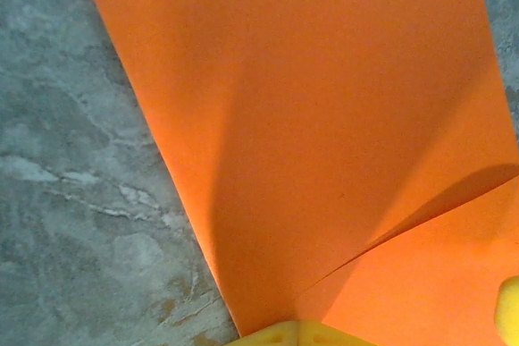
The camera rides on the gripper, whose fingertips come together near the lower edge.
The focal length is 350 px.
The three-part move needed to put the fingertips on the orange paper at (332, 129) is one centimetre to the right, five centimetres up and two centimetres forward.
